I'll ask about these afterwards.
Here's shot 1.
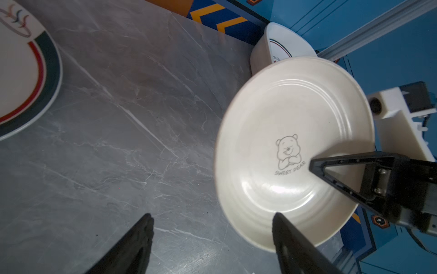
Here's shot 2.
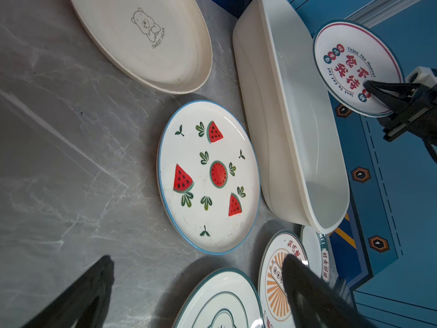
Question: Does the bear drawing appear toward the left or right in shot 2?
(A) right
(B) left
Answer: B

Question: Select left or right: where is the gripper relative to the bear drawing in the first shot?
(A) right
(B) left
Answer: B

